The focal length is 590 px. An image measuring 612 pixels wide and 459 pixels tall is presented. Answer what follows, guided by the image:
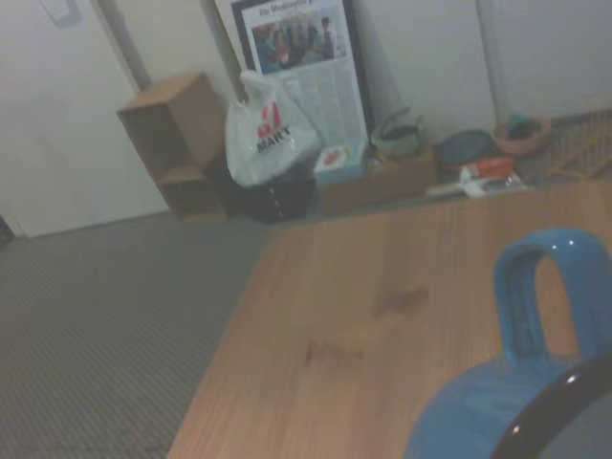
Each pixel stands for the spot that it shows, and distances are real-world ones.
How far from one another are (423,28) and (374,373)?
1.85 m

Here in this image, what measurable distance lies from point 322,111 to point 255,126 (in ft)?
0.84

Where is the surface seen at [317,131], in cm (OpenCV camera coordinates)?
(5.2, -38.7, 224.3)

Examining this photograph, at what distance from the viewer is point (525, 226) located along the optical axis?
0.50 m

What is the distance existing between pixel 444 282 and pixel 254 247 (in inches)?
67.50

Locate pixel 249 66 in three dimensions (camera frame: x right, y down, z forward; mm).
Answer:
(-211, -635, 2248)

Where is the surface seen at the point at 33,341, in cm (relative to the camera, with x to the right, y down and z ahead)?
(-96.5, 39.2, 212.0)

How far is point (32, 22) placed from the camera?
7.626 feet

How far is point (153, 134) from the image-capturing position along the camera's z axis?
2.31 meters

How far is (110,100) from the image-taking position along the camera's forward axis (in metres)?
2.42

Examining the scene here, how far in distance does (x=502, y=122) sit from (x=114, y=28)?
5.015 feet

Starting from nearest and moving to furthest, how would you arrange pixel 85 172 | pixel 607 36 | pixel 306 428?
pixel 306 428, pixel 607 36, pixel 85 172

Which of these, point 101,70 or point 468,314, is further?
point 101,70

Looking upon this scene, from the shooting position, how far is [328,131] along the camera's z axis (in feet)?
7.30

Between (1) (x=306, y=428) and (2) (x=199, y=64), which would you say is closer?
(1) (x=306, y=428)

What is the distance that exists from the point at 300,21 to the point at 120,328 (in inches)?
49.18

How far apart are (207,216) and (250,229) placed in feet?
0.88

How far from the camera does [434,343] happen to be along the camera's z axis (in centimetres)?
42.7

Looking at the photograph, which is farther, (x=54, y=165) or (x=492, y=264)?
(x=54, y=165)

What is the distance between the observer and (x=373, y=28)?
208.7cm

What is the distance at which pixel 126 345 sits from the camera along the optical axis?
1912mm

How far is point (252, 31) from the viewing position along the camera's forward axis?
219.3cm

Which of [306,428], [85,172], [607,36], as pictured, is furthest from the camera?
[85,172]
